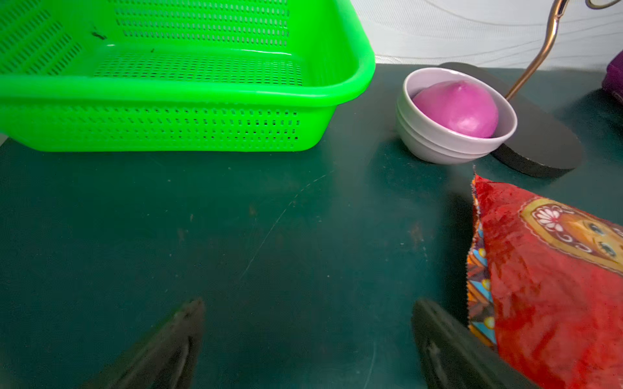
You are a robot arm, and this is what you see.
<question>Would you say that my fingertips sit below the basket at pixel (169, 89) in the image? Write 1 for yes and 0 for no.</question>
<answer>1</answer>
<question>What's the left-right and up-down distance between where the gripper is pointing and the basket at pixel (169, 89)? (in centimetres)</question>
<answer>10 cm to the left; 8 cm up</answer>
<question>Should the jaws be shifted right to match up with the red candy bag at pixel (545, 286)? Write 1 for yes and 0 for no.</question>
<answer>1</answer>
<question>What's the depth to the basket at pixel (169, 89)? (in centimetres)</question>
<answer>About 16 cm</answer>
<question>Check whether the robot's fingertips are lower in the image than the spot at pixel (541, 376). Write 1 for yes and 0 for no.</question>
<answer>0</answer>
